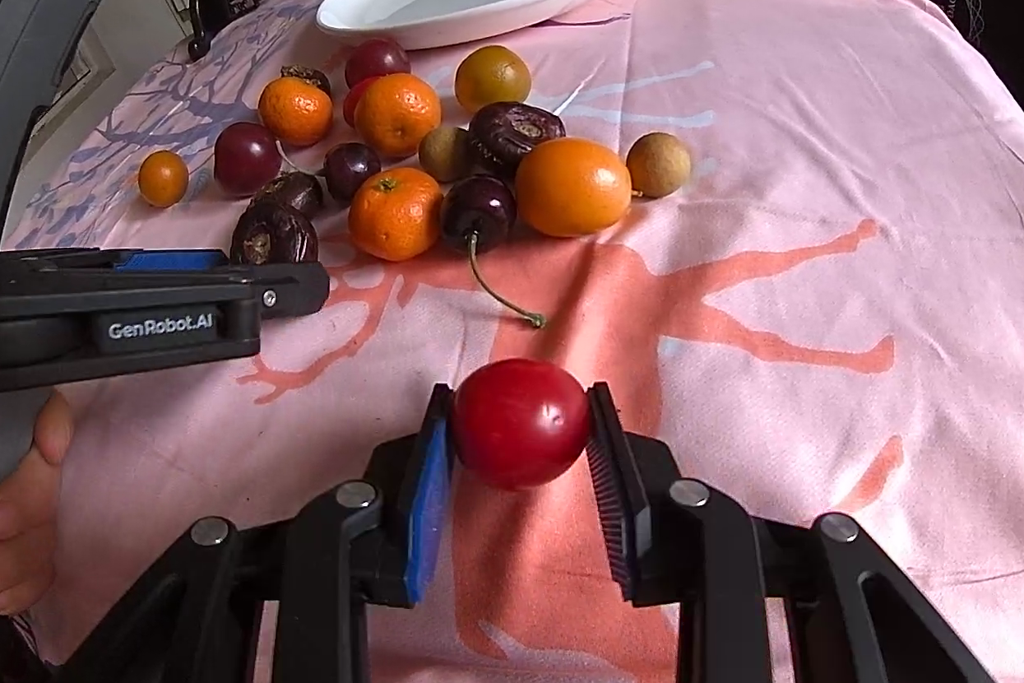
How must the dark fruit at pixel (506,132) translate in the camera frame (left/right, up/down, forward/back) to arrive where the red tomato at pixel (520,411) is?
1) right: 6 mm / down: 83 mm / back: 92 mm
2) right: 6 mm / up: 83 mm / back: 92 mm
1
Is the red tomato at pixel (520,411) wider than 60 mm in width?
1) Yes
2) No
2
